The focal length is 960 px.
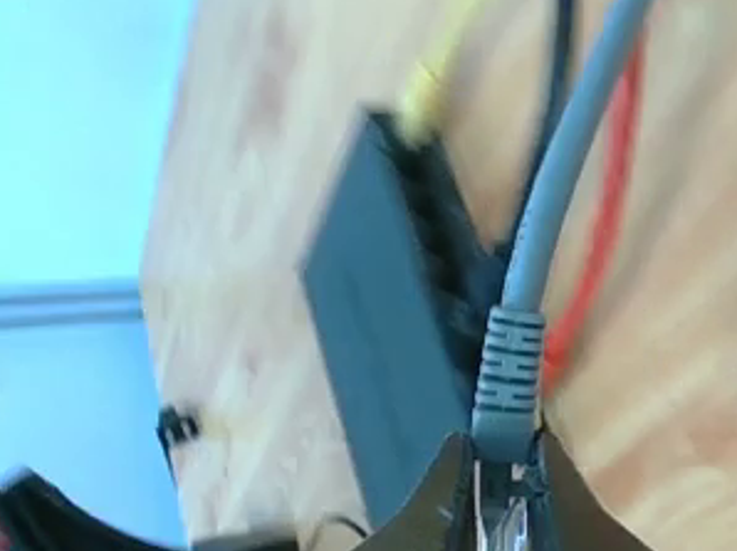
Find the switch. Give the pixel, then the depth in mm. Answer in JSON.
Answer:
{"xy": [382, 312], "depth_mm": 337}

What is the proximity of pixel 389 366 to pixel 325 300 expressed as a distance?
63 millimetres

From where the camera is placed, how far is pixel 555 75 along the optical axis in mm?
257

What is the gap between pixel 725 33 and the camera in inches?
8.26

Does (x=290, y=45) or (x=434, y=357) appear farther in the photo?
(x=290, y=45)

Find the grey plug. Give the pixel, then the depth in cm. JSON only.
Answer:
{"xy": [508, 361], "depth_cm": 13.9}

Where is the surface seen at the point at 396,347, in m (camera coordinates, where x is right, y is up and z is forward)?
(0.010, -0.024, 0.324)

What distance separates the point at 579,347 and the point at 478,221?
68mm

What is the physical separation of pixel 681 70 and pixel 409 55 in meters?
0.15

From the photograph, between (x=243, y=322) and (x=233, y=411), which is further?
(x=233, y=411)

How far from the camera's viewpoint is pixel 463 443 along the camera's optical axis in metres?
0.14

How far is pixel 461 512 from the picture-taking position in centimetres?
11.4

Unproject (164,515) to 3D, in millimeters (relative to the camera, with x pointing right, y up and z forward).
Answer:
(-178, -213, 867)

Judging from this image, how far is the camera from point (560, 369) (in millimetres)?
277

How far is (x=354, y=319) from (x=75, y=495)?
0.58 meters

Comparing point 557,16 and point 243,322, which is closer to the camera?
point 557,16

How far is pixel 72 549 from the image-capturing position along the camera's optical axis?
293mm

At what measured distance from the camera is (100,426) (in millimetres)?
900

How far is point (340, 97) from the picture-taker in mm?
430
